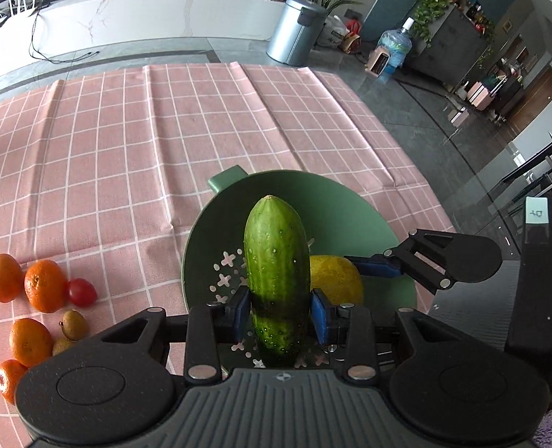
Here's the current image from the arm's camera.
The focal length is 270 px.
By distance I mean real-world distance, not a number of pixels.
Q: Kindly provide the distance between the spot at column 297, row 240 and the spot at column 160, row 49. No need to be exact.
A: Around 61 in
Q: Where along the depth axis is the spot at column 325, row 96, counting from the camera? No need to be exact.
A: Around 20 in
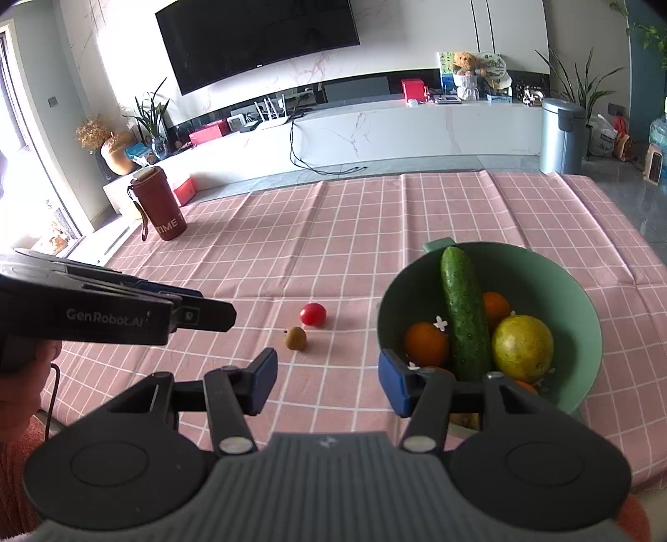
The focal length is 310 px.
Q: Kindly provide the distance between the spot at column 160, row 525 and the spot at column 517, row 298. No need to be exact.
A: Around 14 in
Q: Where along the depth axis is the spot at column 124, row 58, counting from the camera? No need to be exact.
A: Around 60 in
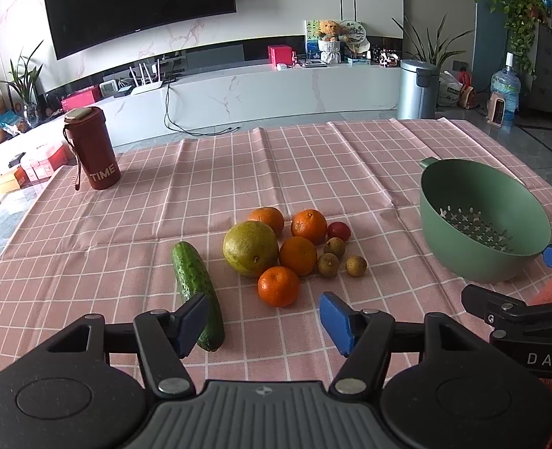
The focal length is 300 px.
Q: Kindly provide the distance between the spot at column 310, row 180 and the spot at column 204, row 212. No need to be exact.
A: Around 7 in
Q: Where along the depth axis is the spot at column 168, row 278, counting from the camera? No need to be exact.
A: Around 14 in
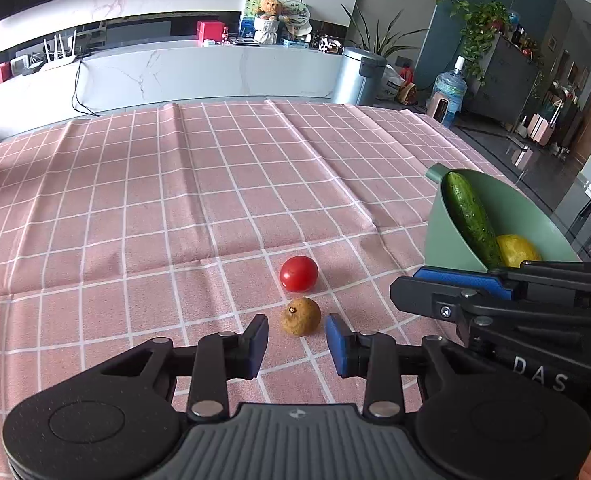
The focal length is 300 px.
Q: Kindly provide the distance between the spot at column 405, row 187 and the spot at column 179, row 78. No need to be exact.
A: Around 58 in
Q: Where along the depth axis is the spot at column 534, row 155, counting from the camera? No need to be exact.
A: Around 101 in
